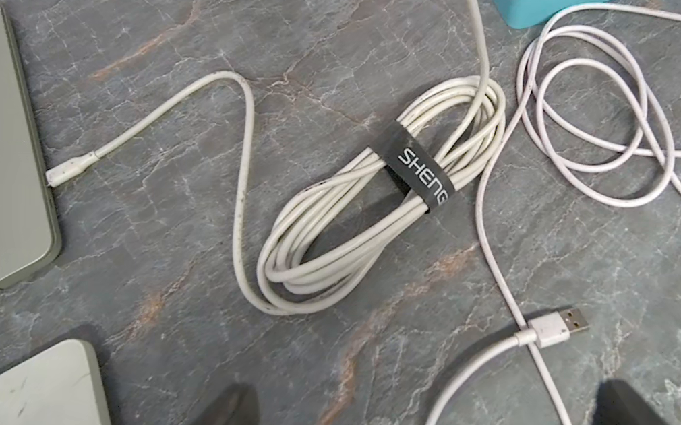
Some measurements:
Along the camera's viewing axis, the spot at pixel (555, 300) is 0.236 m out.
The distance from the spot at pixel (555, 300) to the spot at pixel (70, 49) is 0.367 m.
The depth at the spot at pixel (70, 49) is 0.354 m.
In this image, the depth of the spot at pixel (100, 402) is roughly 0.251 m.
From where the picture was taken, the spot at pixel (507, 143) is about 0.271 m away.
The camera is separated from the spot at pixel (652, 309) by 0.225 m.
The spot at pixel (95, 382) is at a depth of 0.254 m.
